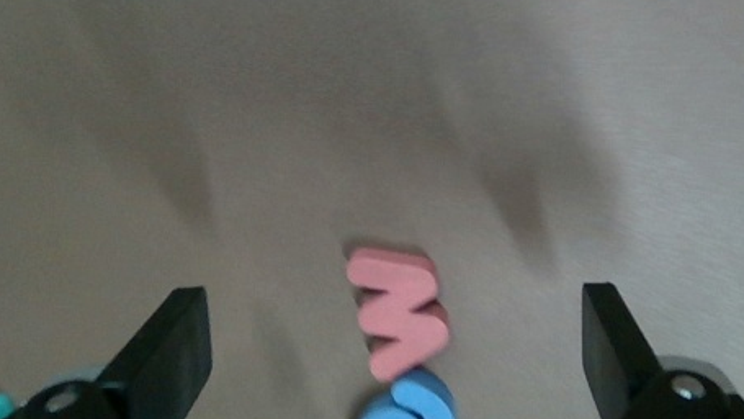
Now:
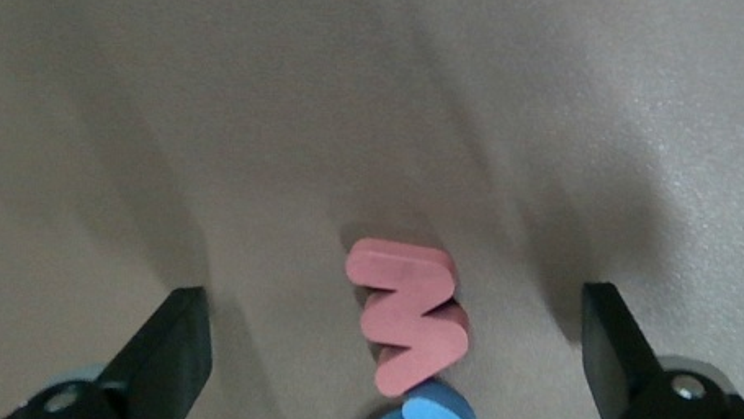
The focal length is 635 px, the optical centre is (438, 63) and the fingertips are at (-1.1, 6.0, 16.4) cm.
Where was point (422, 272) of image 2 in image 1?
[409, 276]
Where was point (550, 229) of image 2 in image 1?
[520, 228]
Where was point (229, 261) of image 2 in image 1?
[237, 245]
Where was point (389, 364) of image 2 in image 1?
[381, 353]
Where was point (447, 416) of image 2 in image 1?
[430, 398]
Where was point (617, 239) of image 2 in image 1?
[579, 233]
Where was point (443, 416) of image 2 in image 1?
[427, 398]
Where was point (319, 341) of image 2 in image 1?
[320, 329]
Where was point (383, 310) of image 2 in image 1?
[376, 308]
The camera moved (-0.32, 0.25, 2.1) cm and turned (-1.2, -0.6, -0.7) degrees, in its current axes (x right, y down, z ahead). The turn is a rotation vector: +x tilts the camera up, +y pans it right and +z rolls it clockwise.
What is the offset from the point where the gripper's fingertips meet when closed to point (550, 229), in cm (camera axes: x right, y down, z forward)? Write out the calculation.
In image 1: (520, 228)
Lens distortion: small
Corrected for the turn = (520, 228) rotated by (1.2, 0.6, 0.7) degrees = (524, 215)
Parallax in x = 524 − 550 = -26 px
Pixels from centre = 524 − 438 = 86 px
Depth = (focal length × move right − pixels from centre × move ahead) / parallax = (635 × (-0.32) − 86 × 2.1) / (-26) = (-203.2 − 180.6) / (-26) = -383.8 / (-26) = 14.8 cm
Right of the camera = (x − centre x) × depth / focal length = (550 − 438) × 14.8 / 635 = 2.6 cm
Down from the camera = (y − centre y) × depth / focal length = (229 − 63) × 14.8 / 635 = 3.9 cm
Offset = (right, down, depth) − fingertips = (2.6, 3.9, 14.8) − (-1.1, 6.0, 16.4) = (3.7, -2.1, -1.6) cm
Between the fingers? no
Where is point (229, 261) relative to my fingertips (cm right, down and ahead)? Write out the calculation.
In image 1: (237, 245)
Lens distortion: too large to triangulate
Depth ≈ 15.4 cm
Right of the camera = (x − centre x) × depth / focal length = (229 − 438) × 15.4 / 635 = -5.1 cm
Down from the camera = (y − centre y) × depth / focal length = (261 − 63) × 15.4 / 635 = 4.8 cm
Offset = (right, down, depth) − fingertips = (-5.1, 4.8, 15.4) − (-1.1, 6.0, 16.4) = (-4.0, -1.2, -1.0) cm
Between the fingers? maybe
